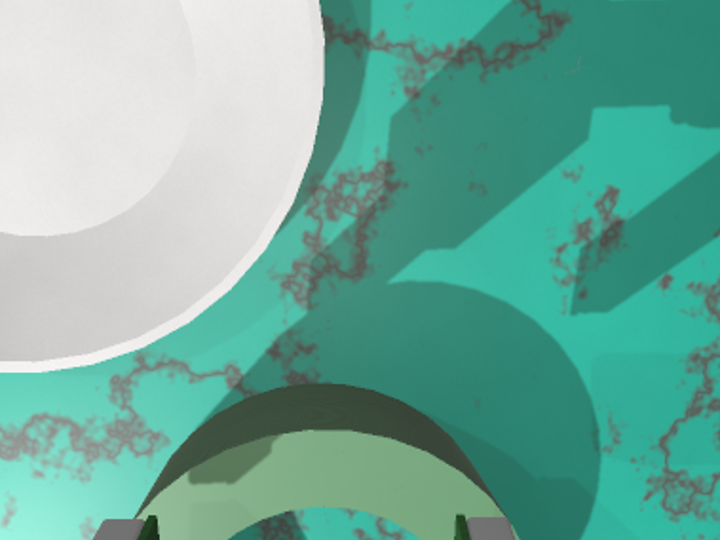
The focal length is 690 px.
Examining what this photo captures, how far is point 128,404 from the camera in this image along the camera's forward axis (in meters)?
0.21

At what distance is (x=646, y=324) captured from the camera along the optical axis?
0.22 metres

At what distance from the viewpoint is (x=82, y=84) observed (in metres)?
0.20

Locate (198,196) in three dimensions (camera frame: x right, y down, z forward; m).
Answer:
(-0.045, -0.020, 0.195)

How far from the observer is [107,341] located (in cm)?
18.5

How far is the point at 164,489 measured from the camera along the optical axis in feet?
0.53

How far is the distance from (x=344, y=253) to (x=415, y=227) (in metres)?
0.02

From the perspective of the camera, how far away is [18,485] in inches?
8.17

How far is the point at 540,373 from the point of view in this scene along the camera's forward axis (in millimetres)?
216

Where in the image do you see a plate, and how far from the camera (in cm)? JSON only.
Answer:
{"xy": [29, 103], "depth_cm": 19.6}

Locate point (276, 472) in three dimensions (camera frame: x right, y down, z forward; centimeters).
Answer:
(-2.0, 4.9, 16.4)

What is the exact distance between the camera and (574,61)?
210mm
